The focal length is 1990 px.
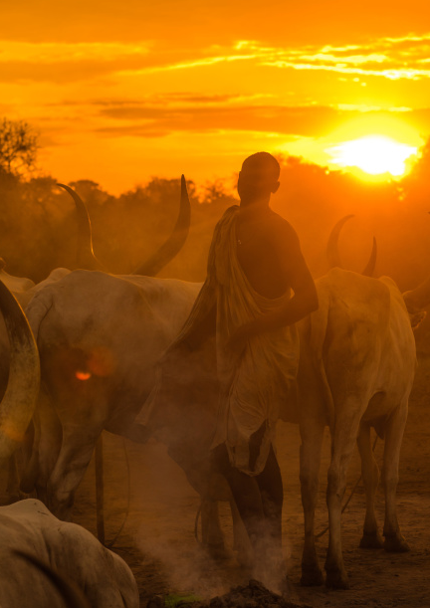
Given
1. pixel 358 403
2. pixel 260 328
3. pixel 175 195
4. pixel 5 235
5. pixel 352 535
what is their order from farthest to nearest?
pixel 175 195, pixel 5 235, pixel 352 535, pixel 358 403, pixel 260 328

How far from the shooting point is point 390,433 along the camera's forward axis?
42.9ft

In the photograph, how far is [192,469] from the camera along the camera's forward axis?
1178 centimetres

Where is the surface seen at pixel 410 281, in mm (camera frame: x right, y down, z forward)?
(3998, -468, 40733)

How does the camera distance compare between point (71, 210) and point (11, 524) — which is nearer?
point (11, 524)

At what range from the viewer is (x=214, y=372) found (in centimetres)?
1063

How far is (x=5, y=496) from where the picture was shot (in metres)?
16.4

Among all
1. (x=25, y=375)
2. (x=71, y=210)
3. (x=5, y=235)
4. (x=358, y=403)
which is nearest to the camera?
(x=25, y=375)

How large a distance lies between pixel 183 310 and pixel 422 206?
34687mm

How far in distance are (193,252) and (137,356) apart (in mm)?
24152

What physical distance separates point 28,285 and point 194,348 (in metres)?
6.64

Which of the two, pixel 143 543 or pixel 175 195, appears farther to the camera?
pixel 175 195

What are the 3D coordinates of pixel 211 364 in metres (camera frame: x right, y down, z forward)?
(-0.02, 0.32, 10.61)

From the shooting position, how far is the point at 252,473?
964 cm

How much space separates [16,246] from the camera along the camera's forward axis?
116ft

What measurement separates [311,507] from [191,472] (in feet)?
2.52

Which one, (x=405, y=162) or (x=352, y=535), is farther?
(x=405, y=162)

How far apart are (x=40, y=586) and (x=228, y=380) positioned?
327 cm

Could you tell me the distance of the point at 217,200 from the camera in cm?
6045

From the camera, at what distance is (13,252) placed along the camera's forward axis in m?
34.7

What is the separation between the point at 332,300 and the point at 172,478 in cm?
652

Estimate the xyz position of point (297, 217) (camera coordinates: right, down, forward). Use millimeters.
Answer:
(2027, -2138, 49201)

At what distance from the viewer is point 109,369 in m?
11.8
